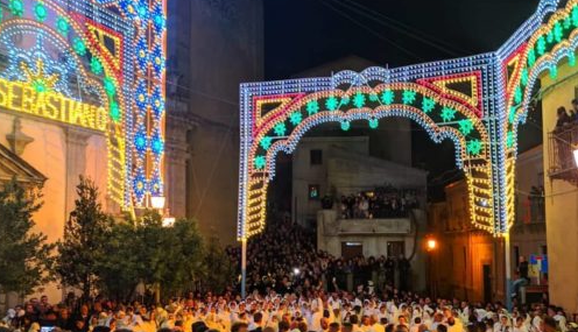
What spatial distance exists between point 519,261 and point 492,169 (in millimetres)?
10513

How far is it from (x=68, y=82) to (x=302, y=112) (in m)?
7.87

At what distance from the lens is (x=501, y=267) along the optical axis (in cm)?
2979

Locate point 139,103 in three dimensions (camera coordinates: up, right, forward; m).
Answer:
(2.05, -4.89, 22.02)

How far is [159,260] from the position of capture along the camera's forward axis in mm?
19364

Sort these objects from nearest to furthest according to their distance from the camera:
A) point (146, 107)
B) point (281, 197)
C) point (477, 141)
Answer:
point (477, 141), point (146, 107), point (281, 197)

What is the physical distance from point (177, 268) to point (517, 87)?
11337 mm

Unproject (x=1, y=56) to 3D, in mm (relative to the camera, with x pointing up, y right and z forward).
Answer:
(3181, -8363, 19945)

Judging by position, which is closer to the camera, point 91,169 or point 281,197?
point 91,169

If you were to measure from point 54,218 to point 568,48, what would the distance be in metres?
16.3

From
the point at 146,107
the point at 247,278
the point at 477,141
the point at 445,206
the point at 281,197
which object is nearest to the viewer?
the point at 477,141

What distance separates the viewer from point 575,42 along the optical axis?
1423 centimetres

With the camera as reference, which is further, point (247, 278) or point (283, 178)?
point (283, 178)

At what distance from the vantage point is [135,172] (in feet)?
72.0

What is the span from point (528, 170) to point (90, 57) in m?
17.5

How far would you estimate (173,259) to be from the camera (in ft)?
65.6

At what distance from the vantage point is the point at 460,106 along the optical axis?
19003 millimetres

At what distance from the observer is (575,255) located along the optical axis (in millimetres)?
18910

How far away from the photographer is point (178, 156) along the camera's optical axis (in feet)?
106

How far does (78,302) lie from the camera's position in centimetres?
1927

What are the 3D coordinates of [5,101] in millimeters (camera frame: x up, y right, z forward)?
(1868, -8324, 20024)

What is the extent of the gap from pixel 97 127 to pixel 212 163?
13.0m

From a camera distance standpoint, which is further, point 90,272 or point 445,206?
point 445,206
